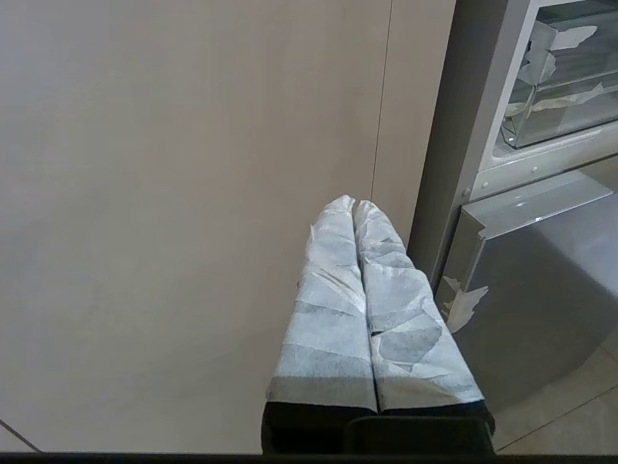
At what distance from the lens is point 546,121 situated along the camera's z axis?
49.0cm

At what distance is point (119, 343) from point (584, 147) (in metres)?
0.617

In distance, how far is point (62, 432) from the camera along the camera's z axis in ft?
1.603

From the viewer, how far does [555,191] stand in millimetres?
516

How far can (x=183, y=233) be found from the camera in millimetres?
382

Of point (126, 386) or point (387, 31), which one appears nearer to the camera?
point (387, 31)

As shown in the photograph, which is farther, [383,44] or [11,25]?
[383,44]

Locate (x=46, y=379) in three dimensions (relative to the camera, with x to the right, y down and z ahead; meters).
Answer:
(-0.266, 0.150, 0.424)

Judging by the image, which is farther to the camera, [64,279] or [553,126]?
[553,126]

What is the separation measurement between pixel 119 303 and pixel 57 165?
0.156m

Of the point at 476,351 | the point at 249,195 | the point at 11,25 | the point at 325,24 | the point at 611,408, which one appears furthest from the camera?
the point at 611,408

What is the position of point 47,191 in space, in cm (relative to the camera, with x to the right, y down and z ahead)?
(-18.8, -2.9, 30.4)

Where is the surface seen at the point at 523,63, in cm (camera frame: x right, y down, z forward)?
(22.0, -17.2, 42.4)

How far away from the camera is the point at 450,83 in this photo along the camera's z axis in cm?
42.9

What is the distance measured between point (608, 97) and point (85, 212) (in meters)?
0.604

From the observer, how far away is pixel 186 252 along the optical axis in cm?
39.9

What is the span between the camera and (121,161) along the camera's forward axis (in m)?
0.314

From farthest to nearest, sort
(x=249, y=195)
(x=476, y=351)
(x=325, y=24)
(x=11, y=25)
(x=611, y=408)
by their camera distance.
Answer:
(x=611, y=408)
(x=476, y=351)
(x=249, y=195)
(x=325, y=24)
(x=11, y=25)

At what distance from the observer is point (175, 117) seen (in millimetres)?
311

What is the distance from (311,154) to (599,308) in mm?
762

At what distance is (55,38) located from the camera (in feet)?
0.818

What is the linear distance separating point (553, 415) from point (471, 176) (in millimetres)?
929

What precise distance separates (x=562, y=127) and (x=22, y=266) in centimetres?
59.1
